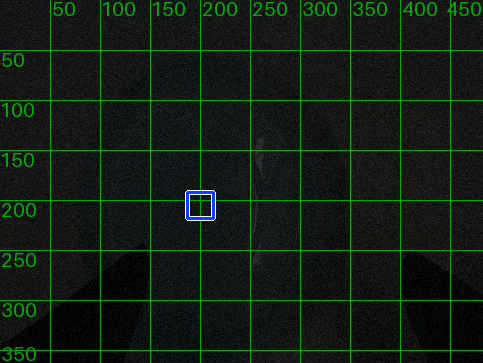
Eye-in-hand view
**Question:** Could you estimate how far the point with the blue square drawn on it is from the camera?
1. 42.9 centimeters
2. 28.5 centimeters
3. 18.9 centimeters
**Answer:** 3. 18.9 centimeters

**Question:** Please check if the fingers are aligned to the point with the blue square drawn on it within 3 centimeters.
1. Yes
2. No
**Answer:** 2. No

